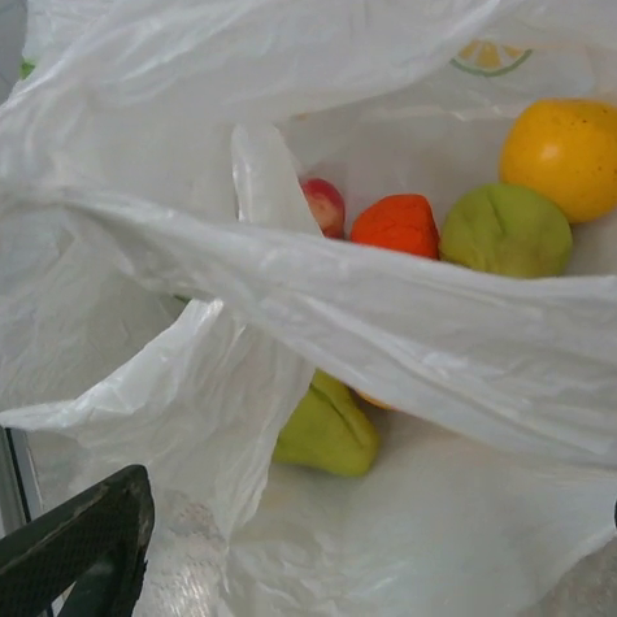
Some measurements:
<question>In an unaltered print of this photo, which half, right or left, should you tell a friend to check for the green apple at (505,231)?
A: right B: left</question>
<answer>A</answer>
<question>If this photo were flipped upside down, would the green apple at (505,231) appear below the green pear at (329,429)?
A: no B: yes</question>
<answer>B</answer>
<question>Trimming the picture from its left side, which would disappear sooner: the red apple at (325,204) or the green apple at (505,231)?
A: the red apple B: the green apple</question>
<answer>A</answer>
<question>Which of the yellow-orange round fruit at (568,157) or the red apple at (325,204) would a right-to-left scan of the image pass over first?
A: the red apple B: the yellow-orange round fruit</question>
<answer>B</answer>
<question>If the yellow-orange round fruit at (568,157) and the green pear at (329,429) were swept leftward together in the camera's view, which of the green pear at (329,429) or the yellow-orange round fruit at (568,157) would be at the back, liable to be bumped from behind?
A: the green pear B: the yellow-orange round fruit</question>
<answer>B</answer>
